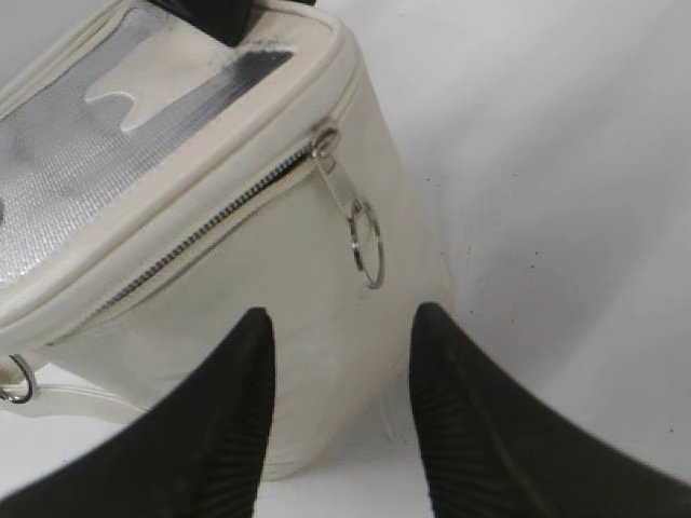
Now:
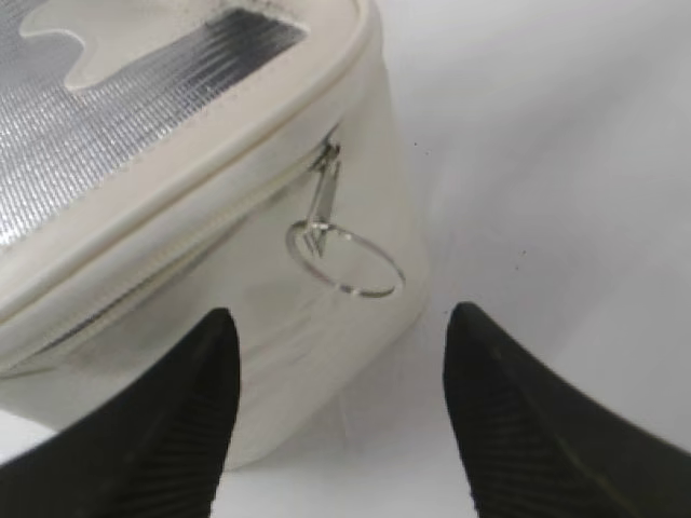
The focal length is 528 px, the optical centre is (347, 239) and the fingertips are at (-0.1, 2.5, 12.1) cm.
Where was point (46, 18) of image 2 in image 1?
[105, 86]
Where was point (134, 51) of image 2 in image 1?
[172, 96]
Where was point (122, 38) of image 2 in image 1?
[163, 86]
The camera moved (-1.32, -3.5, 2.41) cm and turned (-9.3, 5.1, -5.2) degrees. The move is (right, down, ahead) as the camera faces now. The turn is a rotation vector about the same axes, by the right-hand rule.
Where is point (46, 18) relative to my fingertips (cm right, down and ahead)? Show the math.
Same point in image 1: (105, 86)
Lens distortion: small
Without the rotation = (105, 86) rotated by (9.3, -5.1, 5.2) degrees = (47, -49)
Shift in y = -49 - 18 = -67 px
Pixels from centre = -49 - 239 = -288 px
Depth = (focal length × move down - pixels from centre × move ahead) / shift = (528 × (-3.5) - (-288) × 2.41) / (-67) = (-1848 - (-694.08)) / (-67) = -1153.92 / (-67) = 17.2 cm
Right of the camera = (x - centre x) × depth / focal length = (46 - 347) × 17.2 / 528 = -9.8 cm
Down from the camera = (y - centre y) × depth / focal length = (18 - 239) × 17.2 / 528 = -7.2 cm
Offset = (right, down, depth) - fingertips = (-9.8, -7.2, 17.2) - (-0.1, 2.5, 12.1) = (-9.7, -9.7, 5.1) cm
Between the fingers? no
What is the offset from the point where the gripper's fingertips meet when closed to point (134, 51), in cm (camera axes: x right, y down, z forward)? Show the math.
Same point in image 1: (172, 96)
Lens distortion: small
Without the rotation = (172, 96) rotated by (9.3, -5.1, 5.2) degrees = (124, -28)
Shift in y = -28 - 51 = -79 px
Pixels from centre = -28 - 239 = -267 px
Depth = (focal length × move down - pixels from centre × move ahead) / shift = (528 × (-3.5) - (-267) × 2.41) / (-79) = (-1848 - (-643.47)) / (-79) = -1204.53 / (-79) = 15.2 cm
Right of the camera = (x - centre x) × depth / focal length = (134 - 347) × 15.2 / 528 = -6.1 cm
Down from the camera = (y - centre y) × depth / focal length = (51 - 239) × 15.2 / 528 = -5.4 cm
Offset = (right, down, depth) - fingertips = (-6.1, -5.4, 15.2) - (-0.1, 2.5, 12.1) = (-6.0, -7.9, 3.1) cm
Between the fingers? no
